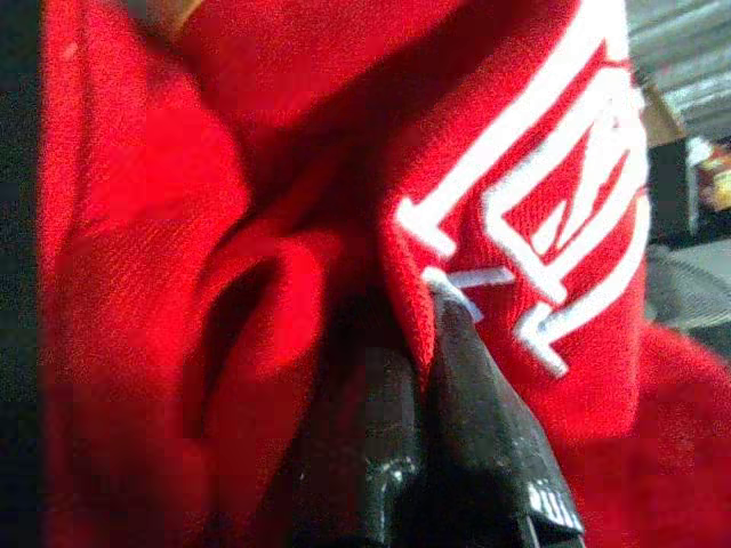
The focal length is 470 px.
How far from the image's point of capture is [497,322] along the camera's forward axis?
0.103m

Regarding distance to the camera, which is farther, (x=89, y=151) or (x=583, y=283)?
(x=583, y=283)

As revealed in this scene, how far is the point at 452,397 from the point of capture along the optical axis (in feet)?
0.207

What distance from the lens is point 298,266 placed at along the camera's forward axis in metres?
0.076

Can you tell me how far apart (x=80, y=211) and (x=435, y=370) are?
0.061 metres

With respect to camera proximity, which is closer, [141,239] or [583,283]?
[141,239]

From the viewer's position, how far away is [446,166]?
0.259ft

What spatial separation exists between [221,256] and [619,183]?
0.087 meters

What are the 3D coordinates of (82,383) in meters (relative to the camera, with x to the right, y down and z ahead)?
(-0.042, 0.016, 0.066)

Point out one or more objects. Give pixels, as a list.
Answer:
- jersey [227,227]

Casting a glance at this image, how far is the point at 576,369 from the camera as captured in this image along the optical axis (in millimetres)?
107

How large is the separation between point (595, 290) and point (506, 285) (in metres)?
0.023

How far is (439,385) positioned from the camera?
65 millimetres

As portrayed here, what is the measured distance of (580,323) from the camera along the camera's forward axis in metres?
0.105

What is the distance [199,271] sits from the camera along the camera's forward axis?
2.96 inches

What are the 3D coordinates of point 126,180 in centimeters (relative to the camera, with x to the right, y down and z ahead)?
(-4.1, -1.6, 7.8)
